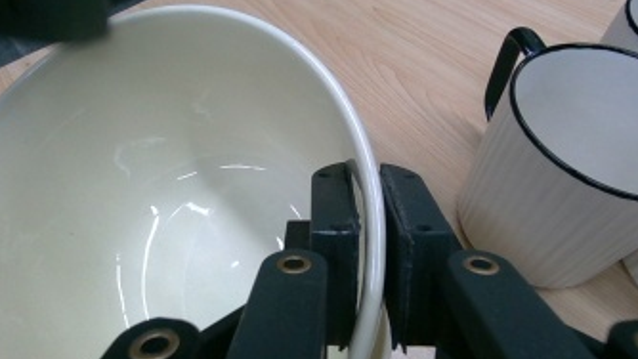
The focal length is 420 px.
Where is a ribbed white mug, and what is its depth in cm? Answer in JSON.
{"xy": [606, 151], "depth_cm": 21.1}
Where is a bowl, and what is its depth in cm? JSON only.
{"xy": [121, 190], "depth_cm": 13.4}
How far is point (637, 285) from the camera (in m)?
0.223
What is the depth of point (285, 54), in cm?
9.4
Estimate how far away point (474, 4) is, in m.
0.378
